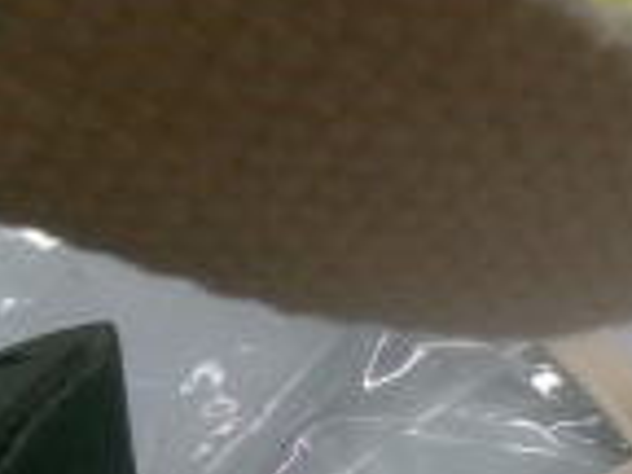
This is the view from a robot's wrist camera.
Prompt: Report the point-to-point distance between the beige strap at pixel (204, 59) and pixel (357, 432). A rough figure will do. Tell me briefly.
Response: Roughly 6 in.

Prompt: Report the depth value at pixel (480, 375). A rough figure will do. Tell me briefly.
Response: 7 in from the camera.

Prompt: Tell me how far into the scene pixel (63, 471) sits, measured from the camera. A rough figure will do. Tell me briefly.
Response: Looks like 3 in.

Prompt: How far would I have to move to get from pixel (480, 375) to pixel (76, 68) in a straight line? A rough figure will do. Tell me briefly.
Response: That's roughly 6 in.

Prompt: Which has more distance from the camera: the beige strap at pixel (204, 59) or pixel (528, 397)? Tell me briefly.
Response: My answer is pixel (528, 397).

Prompt: Pixel (76, 68) vs pixel (357, 432): is the first one nearer the camera? Answer yes or no.
Response: yes

Prompt: how far pixel (550, 318) from pixel (528, 397)
A rough figure will do. Tell me briefly.
Response: Straight line: 5 in.

Prompt: How far are pixel (572, 81) and pixel (63, 471) from each other? A rough figure will do. Tell me briefly.
Response: Looks like 2 in.

